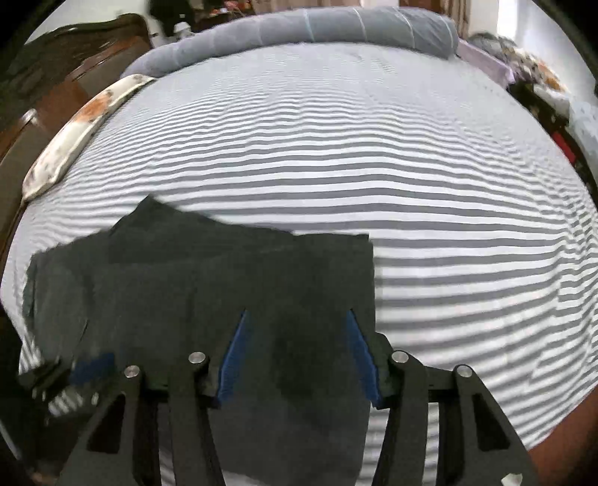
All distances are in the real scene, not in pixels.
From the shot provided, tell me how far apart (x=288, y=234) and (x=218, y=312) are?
0.09 m

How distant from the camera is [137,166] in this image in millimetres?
296

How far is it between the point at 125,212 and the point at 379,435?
374mm

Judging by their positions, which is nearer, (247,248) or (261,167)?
(247,248)

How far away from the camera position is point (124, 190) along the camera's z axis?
27.2 centimetres

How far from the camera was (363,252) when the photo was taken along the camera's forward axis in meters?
0.17

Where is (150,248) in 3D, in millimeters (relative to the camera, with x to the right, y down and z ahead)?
(-150, -5, 200)

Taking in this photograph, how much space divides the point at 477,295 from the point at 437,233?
0.07 m

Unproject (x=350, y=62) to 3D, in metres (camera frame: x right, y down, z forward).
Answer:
(0.135, -0.494, 0.429)

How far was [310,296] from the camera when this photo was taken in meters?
0.16

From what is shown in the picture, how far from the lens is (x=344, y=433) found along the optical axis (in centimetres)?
11.6

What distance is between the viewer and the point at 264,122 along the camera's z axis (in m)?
0.30

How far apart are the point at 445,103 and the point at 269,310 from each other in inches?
19.10

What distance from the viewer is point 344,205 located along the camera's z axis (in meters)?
0.21

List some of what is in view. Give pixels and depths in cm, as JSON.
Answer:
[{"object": "striped bed", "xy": [336, 131], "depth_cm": 27.0}]

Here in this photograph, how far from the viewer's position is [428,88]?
348 millimetres

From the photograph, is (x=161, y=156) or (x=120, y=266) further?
(x=161, y=156)

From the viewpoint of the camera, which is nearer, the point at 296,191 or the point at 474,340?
the point at 474,340
